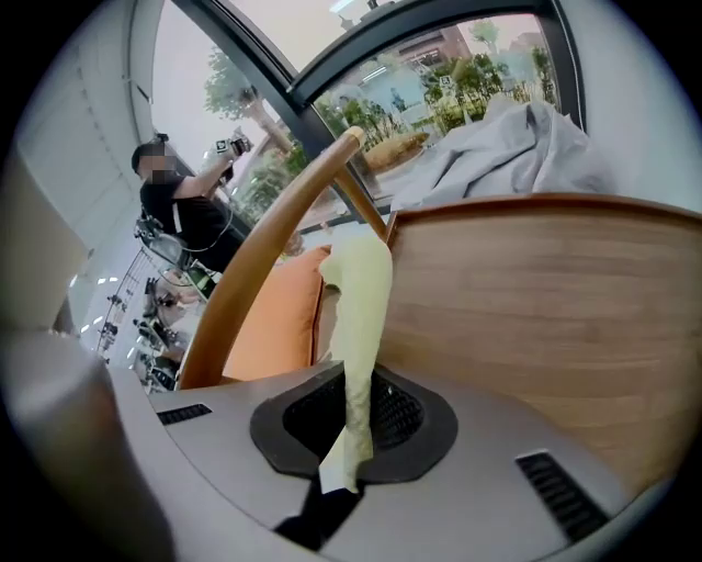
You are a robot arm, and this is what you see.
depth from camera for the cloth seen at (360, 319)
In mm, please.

Approximately 88 millimetres.

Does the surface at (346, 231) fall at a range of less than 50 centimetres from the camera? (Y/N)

N

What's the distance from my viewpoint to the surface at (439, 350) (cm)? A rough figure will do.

The surface at (439, 350) sits about 12 centimetres away.

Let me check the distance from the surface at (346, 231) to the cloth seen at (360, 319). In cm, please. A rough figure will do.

They're about 87 centimetres apart.

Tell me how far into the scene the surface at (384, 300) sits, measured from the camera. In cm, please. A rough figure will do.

Somewhere near 9 centimetres.

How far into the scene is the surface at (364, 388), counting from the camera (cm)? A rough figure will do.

Estimated at 9 centimetres.

